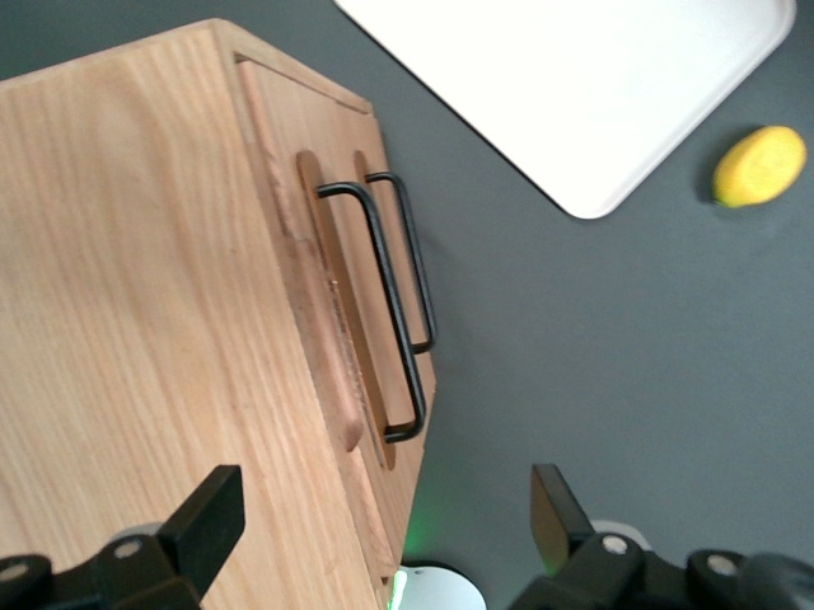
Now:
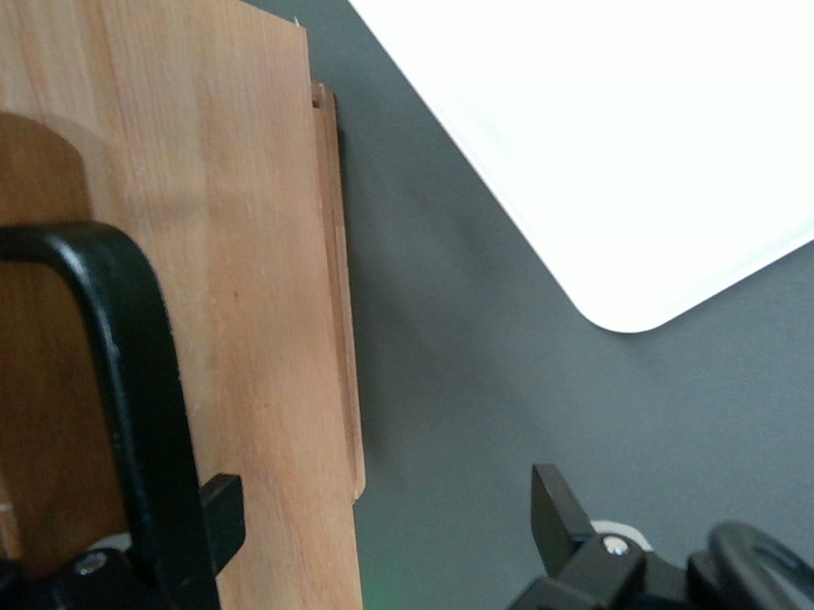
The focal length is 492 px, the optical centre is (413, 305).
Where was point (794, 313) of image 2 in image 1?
[673, 188]
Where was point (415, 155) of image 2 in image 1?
[441, 139]
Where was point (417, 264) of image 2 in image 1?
[453, 211]
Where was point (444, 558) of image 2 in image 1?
[501, 413]
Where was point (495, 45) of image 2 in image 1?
[487, 63]
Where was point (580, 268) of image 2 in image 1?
[561, 189]
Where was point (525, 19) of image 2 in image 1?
[504, 47]
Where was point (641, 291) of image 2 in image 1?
[597, 194]
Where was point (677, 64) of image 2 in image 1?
[593, 65]
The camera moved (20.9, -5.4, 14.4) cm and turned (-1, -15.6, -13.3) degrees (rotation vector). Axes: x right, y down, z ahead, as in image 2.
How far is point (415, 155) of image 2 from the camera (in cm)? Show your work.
Same point in image 1: (441, 139)
Lens distortion: small
With the camera's turn undone = (441, 139) rotated by (1, 15.6, 13.3) degrees = (623, 146)
Disparity in x = 623 - 415 = 208 px
Pixels from centre = 623 - 413 = 210 px
Depth = (focal length × move right - pixels from centre × move ahead) / disparity = (492 × 20.9 - 210 × 14.4) / 208 = (10282.8 - 3024) / 208 = 7258.8 / 208 = 34.9 cm
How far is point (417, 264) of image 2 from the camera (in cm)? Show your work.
Same point in image 1: (453, 211)
Lens distortion: small
With the camera's turn undone = (453, 211) rotated by (1, 15.6, 13.3) degrees = (618, 224)
Disparity in x = 618 - 417 = 201 px
Pixels from centre = 618 - 413 = 205 px
Depth = (focal length × move right - pixels from centre × move ahead) / disparity = (492 × 20.9 - 205 × 14.4) / 201 = (10282.8 - 2952) / 201 = 7330.8 / 201 = 36.5 cm
